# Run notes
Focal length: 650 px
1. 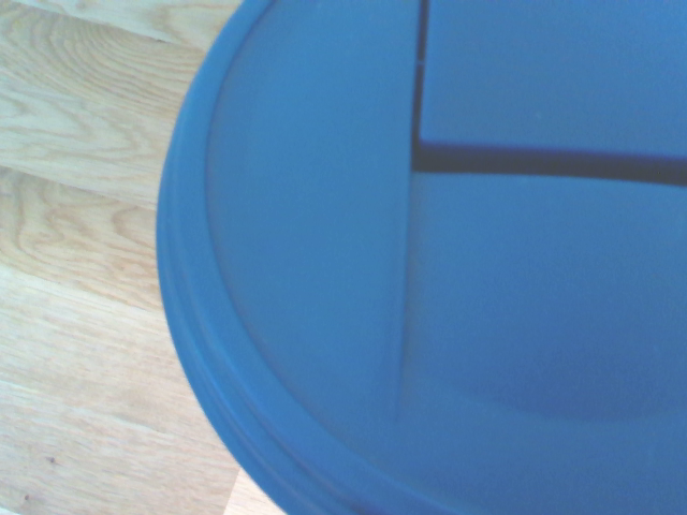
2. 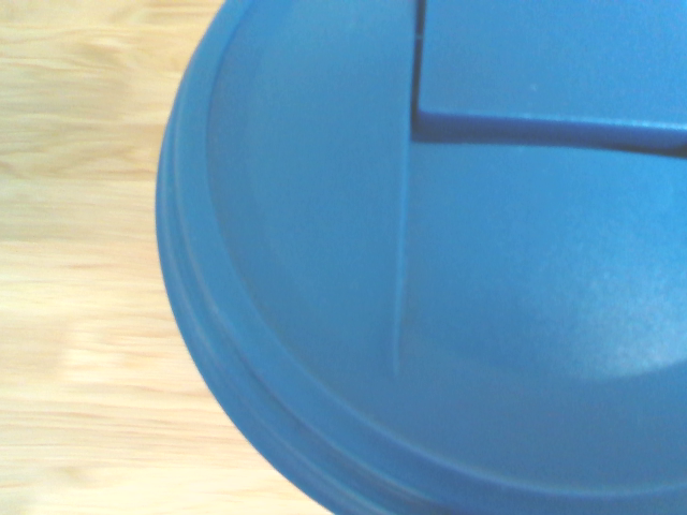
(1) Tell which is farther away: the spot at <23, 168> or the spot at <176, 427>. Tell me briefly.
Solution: The spot at <23, 168> sits farther back.
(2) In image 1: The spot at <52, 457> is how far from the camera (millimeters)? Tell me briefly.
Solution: Looks like 289mm.
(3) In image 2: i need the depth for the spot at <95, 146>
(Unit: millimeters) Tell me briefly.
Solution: The spot at <95, 146> sits about 495mm away.
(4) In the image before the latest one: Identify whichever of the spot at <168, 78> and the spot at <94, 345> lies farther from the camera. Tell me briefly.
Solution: It's the spot at <168, 78>.
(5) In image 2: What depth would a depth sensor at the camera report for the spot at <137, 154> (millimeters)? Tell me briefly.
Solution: About 492mm from the camera.
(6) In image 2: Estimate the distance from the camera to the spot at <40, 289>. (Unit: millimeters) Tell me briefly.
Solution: Depth: 449mm.
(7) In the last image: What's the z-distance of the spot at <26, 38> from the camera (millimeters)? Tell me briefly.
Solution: Roughly 539mm from the viewpoint.
